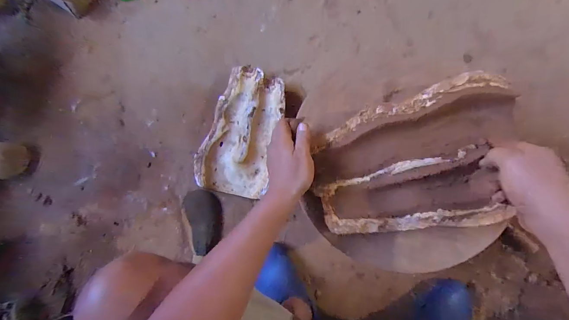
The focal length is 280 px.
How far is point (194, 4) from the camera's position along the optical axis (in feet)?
2.92

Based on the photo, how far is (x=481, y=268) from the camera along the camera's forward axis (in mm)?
710

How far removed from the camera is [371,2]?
2.903ft

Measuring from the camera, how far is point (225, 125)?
2.566ft

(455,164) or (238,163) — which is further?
(238,163)

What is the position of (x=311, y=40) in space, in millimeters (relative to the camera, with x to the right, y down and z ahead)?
(84, -370, 858)

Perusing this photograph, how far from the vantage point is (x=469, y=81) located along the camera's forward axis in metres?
0.45

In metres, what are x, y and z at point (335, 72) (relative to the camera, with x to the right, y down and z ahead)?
(0.094, -0.161, 0.510)

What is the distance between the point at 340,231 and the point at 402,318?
0.41 meters

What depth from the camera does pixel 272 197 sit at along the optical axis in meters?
0.39

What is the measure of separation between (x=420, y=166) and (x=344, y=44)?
1.840 ft

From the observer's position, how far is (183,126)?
0.82 meters

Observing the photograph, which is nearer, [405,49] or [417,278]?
[417,278]

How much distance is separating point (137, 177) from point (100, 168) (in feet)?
0.39

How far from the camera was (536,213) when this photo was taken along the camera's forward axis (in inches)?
12.31

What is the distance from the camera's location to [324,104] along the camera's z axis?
50.9 centimetres

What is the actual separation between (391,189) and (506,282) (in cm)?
53.3

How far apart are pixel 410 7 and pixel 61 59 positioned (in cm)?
110.9

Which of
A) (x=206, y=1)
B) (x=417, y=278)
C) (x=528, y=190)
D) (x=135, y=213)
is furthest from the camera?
(x=206, y=1)

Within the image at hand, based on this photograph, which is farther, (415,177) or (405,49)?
(405,49)

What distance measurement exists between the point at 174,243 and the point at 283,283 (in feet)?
1.04

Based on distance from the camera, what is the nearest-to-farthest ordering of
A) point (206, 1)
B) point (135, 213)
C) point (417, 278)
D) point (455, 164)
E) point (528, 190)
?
point (528, 190) < point (455, 164) < point (417, 278) < point (135, 213) < point (206, 1)

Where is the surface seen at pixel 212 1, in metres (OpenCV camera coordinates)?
(-0.232, -0.506, 0.887)
